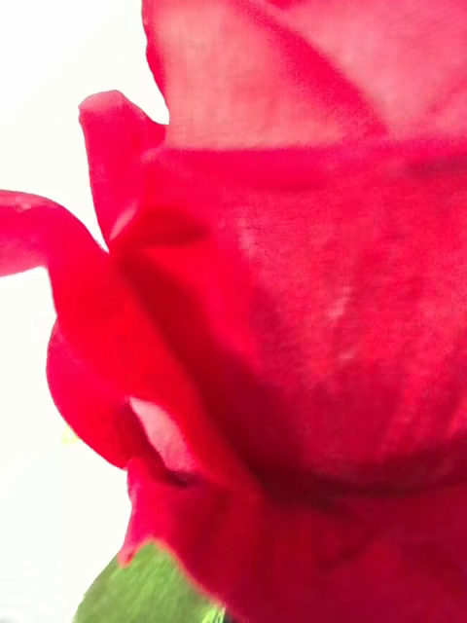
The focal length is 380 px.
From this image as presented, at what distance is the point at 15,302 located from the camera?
0.196 m

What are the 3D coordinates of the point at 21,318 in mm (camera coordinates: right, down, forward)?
(-109, 3, 200)

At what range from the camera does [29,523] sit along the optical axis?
287 mm

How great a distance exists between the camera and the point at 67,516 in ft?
0.885

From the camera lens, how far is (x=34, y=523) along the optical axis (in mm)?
285

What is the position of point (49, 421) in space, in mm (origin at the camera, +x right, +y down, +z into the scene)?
(-109, 66, 231)

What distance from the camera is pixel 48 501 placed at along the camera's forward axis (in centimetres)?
26.8

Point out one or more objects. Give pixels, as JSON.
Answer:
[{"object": "red petals", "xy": [292, 292]}, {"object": "green leaf", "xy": [146, 590]}]

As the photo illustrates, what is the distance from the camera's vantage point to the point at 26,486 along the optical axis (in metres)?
0.267

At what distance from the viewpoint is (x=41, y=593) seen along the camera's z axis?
0.330 m

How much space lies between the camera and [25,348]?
20.9 centimetres

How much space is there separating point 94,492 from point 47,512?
0.057m
